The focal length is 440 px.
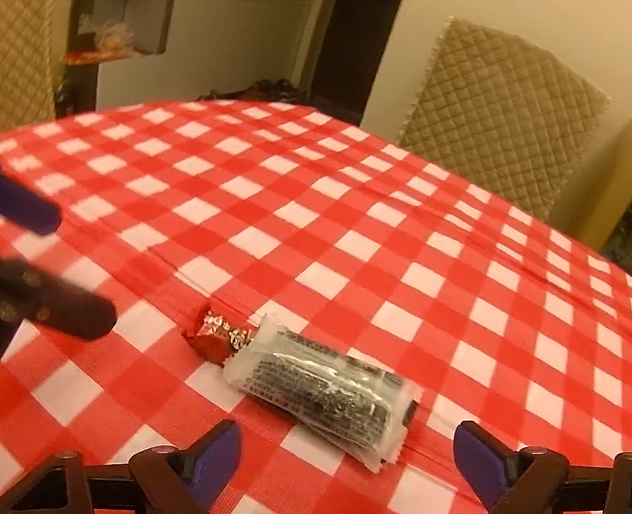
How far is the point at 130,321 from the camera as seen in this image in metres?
0.192

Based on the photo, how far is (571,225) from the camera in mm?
1075

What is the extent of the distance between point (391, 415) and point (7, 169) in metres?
0.316

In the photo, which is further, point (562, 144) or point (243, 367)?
point (562, 144)

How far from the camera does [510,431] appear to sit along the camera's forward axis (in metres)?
0.190

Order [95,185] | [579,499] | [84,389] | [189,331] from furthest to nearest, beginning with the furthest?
[95,185]
[189,331]
[84,389]
[579,499]

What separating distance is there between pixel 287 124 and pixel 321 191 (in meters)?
0.148

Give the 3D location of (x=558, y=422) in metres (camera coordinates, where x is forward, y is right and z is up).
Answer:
(0.201, 0.132, -0.086)

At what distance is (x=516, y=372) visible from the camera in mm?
227

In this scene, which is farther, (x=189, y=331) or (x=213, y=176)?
(x=213, y=176)

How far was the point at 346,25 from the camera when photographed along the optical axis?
277.7cm

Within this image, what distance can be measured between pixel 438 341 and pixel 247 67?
2692mm

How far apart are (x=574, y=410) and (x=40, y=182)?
1.235ft

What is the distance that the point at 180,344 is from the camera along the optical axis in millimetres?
188

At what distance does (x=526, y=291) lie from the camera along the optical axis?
30.1cm

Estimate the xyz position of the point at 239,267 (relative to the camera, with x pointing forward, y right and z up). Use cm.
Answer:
(24.2, -4.2, -0.5)

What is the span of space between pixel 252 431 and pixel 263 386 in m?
0.020

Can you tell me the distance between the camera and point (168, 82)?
6.935 feet

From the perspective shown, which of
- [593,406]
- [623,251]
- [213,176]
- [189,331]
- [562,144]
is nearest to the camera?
[189,331]

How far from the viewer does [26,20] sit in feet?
2.112

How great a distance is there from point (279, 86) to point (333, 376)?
9.800 feet

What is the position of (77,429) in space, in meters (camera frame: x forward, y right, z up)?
(0.142, -0.093, -0.062)

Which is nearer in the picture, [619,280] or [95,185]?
[95,185]
